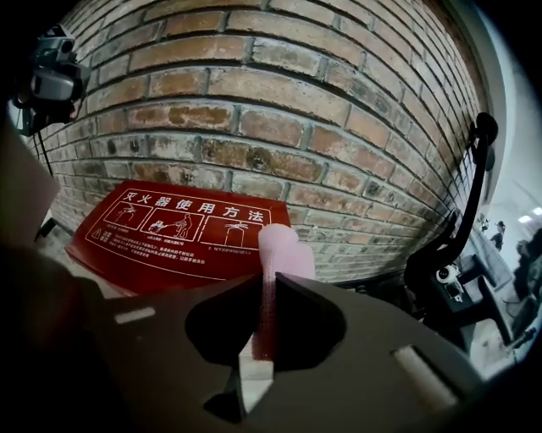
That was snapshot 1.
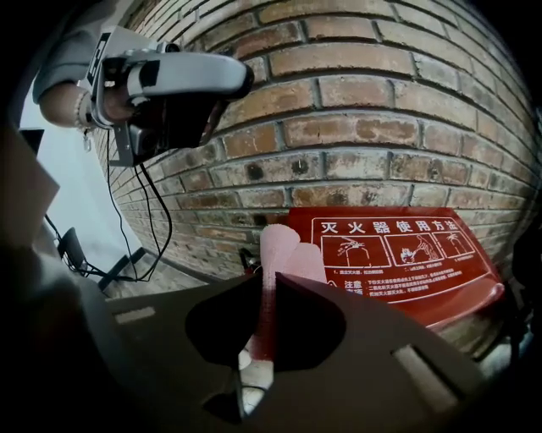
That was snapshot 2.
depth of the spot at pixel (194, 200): 350 millimetres
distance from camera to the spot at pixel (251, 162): 242 millimetres
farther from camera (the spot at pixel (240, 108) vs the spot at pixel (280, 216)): the spot at pixel (280, 216)
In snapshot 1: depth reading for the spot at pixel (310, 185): 263 millimetres
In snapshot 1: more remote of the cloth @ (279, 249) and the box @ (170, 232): the box
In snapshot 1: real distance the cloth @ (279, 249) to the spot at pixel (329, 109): 239 millimetres
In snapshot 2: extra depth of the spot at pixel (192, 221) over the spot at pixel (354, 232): 253 millimetres
